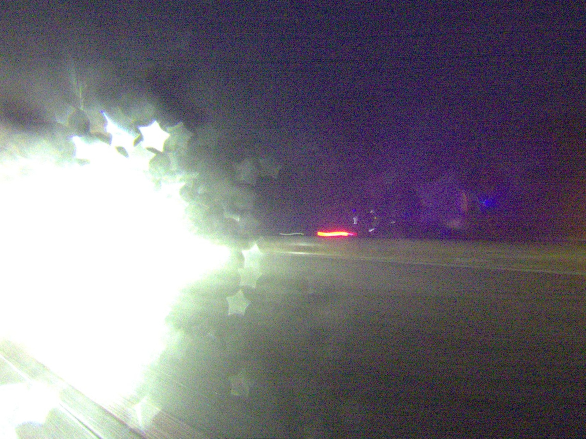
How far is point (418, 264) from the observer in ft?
39.4

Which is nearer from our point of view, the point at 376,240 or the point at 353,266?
the point at 353,266

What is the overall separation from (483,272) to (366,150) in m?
62.3

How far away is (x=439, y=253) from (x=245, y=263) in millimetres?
6917

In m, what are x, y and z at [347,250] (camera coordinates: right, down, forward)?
(2.26, 1.24, 15.52)

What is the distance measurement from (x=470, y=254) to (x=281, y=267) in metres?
6.44

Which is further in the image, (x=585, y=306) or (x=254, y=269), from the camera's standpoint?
(x=254, y=269)

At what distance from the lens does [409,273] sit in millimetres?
10387

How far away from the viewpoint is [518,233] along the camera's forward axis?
12062 millimetres

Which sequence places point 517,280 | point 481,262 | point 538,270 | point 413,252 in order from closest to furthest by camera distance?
1. point 517,280
2. point 538,270
3. point 481,262
4. point 413,252

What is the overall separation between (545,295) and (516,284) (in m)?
1.15

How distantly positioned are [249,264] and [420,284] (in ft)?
19.5

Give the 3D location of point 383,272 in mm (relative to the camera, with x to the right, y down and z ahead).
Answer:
(2553, 1455, 10586)

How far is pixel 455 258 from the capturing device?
12.9 meters

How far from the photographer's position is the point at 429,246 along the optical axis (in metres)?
13.7

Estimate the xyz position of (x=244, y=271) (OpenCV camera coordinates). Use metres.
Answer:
(-1.46, 1.52, 10.90)

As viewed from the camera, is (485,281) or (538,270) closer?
(485,281)

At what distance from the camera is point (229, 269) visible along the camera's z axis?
11591 millimetres

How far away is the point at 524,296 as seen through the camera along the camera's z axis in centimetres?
721

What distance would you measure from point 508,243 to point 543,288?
452 centimetres

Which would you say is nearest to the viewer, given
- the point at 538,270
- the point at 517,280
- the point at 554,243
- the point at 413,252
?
the point at 517,280

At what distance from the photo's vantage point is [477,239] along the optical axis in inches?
504

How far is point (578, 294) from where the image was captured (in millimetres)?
7416
